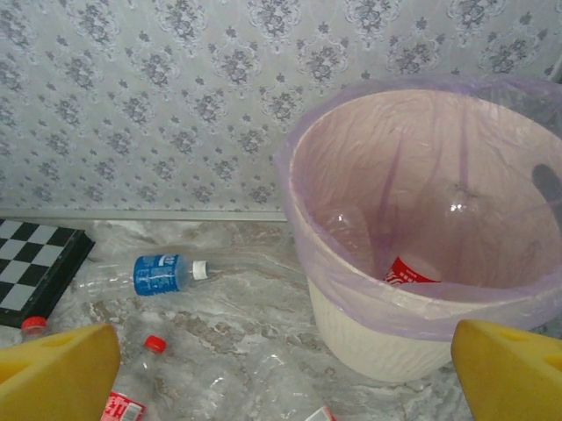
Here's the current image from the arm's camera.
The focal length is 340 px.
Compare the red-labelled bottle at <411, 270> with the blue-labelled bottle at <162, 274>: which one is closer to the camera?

The red-labelled bottle is closer.

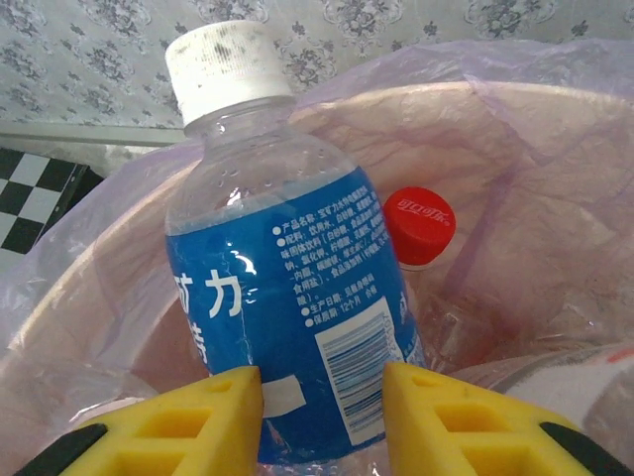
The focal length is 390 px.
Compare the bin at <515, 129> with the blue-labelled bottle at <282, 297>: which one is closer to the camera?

The blue-labelled bottle is closer.

